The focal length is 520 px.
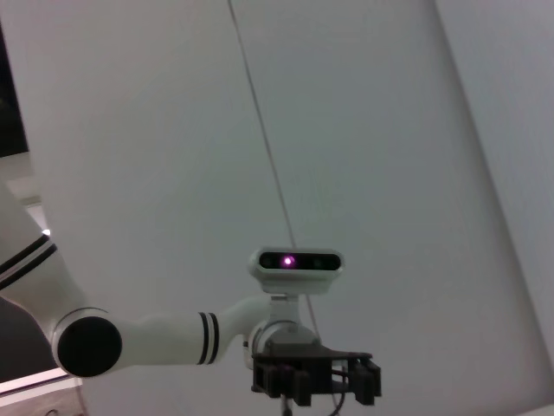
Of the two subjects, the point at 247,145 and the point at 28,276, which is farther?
the point at 247,145

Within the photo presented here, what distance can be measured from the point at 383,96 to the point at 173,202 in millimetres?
414

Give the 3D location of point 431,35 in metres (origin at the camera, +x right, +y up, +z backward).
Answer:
(0.272, 0.317, -0.969)

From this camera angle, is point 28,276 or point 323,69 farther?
point 323,69

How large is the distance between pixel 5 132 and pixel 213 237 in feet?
10.097

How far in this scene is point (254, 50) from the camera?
0.928m

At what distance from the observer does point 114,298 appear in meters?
0.865

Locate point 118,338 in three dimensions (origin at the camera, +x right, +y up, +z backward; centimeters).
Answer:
(-16.7, -13.1, -53.5)

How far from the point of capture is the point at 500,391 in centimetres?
90.5

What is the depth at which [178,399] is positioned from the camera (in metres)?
0.856

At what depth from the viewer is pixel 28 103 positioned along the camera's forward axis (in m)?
0.882

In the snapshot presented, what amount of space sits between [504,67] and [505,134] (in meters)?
0.109

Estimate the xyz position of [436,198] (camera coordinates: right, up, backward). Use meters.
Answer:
(0.272, 0.020, -0.929)

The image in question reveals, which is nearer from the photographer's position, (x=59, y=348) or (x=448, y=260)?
(x=59, y=348)

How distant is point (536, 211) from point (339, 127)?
34.7cm

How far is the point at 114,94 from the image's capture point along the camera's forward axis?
0.895 m

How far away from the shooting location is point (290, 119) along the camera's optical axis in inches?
36.25

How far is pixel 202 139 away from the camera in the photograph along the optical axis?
902 mm

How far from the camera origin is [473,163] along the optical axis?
37.05 inches

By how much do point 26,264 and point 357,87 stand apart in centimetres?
63.5

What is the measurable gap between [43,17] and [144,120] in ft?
0.799
